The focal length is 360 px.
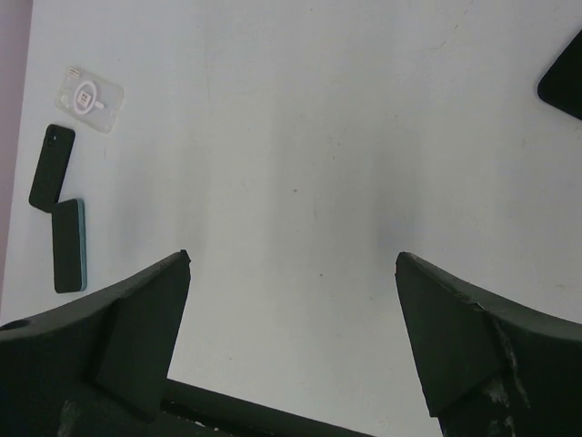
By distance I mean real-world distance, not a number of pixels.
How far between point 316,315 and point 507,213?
0.214 metres

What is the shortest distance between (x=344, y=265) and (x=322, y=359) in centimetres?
10.4

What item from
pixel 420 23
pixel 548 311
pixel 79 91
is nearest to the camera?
pixel 548 311

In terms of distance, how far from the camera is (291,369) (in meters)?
0.395

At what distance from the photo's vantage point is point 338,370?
0.372 m

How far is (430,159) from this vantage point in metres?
0.352

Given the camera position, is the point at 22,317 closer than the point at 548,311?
No

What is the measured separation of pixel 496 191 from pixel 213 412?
40.5 cm

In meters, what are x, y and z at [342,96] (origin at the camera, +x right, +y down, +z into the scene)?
(0.053, -0.138, 0.396)

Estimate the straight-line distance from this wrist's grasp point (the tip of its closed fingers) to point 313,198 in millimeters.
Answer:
255

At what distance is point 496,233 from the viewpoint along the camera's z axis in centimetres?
32.2

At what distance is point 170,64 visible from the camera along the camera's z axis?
0.510 metres

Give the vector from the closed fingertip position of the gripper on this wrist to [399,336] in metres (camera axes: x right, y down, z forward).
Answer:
(0.105, 0.097, 0.201)

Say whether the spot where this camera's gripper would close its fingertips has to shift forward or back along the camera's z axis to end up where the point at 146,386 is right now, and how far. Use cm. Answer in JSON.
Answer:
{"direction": "back", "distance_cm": 4.2}

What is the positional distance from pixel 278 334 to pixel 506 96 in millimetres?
335

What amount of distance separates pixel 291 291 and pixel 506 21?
0.345 meters

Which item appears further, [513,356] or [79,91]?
[79,91]

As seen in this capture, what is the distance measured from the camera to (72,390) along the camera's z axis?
72mm

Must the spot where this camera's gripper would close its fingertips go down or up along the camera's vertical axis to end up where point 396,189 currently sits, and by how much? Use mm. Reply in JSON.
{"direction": "up", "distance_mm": 48}

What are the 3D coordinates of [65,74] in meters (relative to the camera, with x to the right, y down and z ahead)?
(-0.403, -0.256, 0.615)

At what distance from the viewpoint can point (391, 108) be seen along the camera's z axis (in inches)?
14.67

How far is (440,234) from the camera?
1.122 ft

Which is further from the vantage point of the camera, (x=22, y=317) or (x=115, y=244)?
(x=22, y=317)

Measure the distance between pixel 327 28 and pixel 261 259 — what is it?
280mm

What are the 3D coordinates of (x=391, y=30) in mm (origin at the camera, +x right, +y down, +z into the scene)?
(104, -204, 379)

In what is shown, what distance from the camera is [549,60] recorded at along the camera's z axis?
31.6 cm

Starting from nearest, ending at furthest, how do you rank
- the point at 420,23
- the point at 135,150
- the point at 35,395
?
the point at 35,395
the point at 420,23
the point at 135,150
